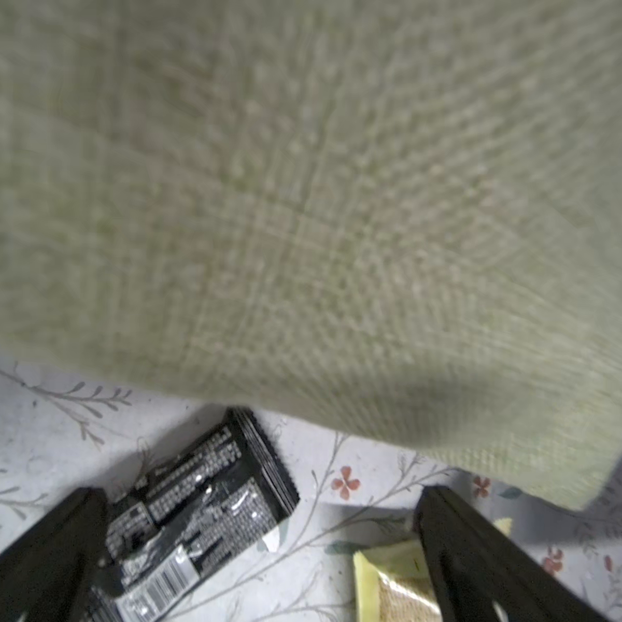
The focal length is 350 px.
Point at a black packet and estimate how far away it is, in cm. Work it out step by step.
Position in the image: (207, 502)
Edge pixels: (140, 479), (213, 572)
Size in pixels = √((213 − 140)² + (572 − 479)²) = 118 px
Actual size ≈ 4.3 cm
Distance from the camera = focal length × actual size ÷ size in pixels = 350 × 4.3 ÷ 118 = 12.8 cm
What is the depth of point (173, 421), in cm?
14.1
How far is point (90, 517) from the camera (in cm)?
9.0
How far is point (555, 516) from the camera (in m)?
0.201
